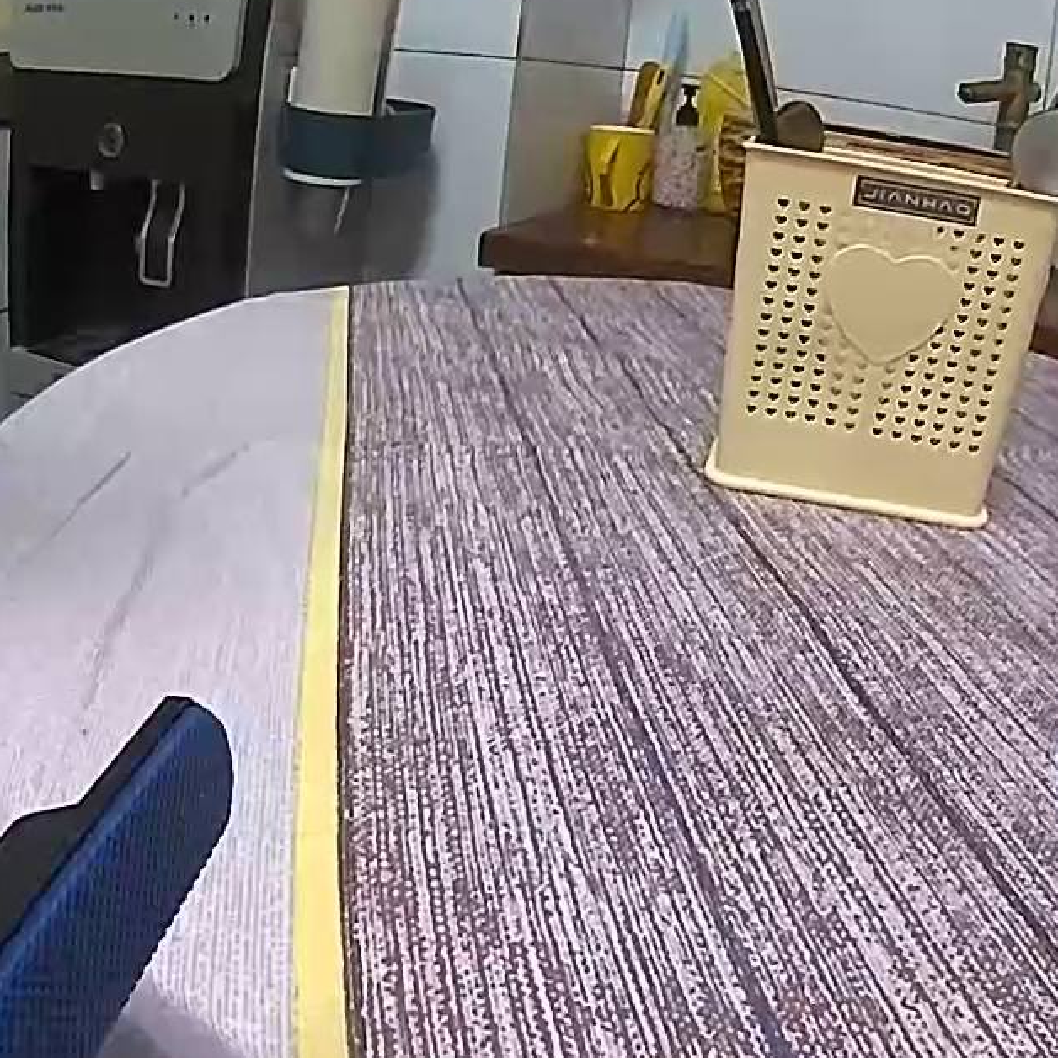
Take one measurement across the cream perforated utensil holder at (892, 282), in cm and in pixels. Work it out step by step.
Physical span: about 13.0 cm
Edge pixels: (734, 301), (1026, 350)
Span in the image = sqrt((1026 - 734)^2 + (350 - 301)^2) = 296 px
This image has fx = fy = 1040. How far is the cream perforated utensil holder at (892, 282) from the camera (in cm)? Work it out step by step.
Distance = focal length * physical span / span in the image = 1040 * 13.0 / 296 = 45.7 cm
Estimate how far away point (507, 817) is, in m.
0.243
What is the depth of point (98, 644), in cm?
27.9
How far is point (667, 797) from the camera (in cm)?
25.9
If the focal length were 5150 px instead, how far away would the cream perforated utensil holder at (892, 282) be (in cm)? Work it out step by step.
Distance = focal length * physical span / span in the image = 5150 * 13.0 / 296 = 226.2 cm
